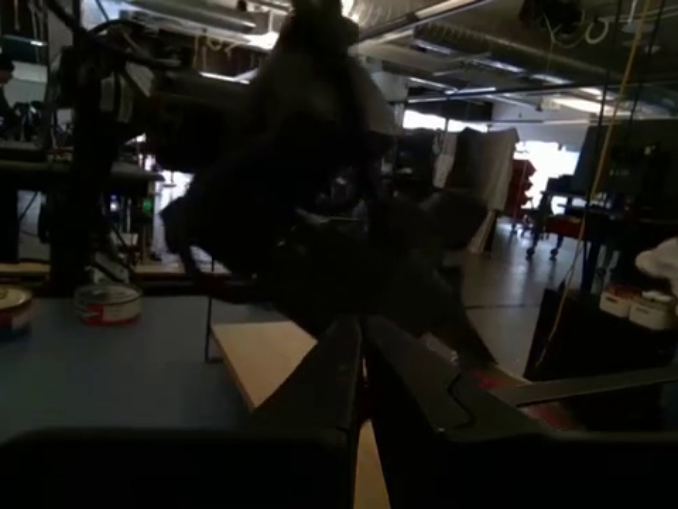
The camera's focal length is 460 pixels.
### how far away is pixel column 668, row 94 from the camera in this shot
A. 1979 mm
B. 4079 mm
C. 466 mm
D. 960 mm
B.

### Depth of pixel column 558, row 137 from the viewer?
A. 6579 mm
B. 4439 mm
B.

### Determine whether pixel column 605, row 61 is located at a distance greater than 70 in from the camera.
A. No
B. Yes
B.

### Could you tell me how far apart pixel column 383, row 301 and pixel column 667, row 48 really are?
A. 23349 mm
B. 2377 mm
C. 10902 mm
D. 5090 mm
D.

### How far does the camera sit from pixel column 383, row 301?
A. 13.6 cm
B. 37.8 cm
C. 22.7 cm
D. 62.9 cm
C.

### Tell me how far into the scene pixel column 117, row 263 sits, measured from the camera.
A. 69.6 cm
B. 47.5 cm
A.

